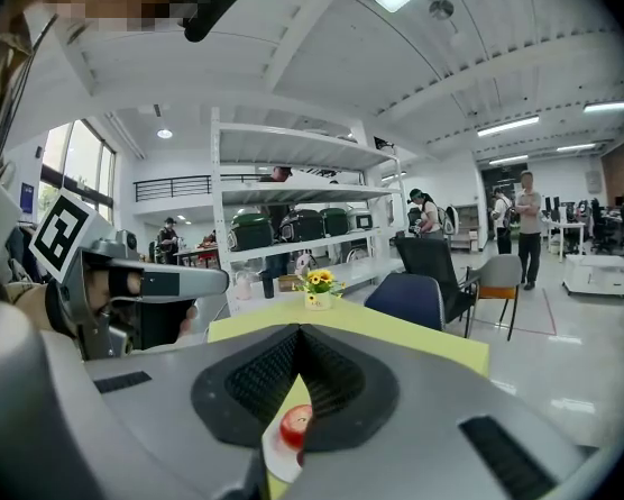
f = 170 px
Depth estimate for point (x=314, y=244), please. I'd estimate 1.27 metres.
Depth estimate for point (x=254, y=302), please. I'd estimate 1.13 metres.
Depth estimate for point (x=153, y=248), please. I'd estimate 4.33 metres.
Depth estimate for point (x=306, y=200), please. I'd estimate 1.86 metres.
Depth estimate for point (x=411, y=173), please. I'd estimate 5.02 metres.
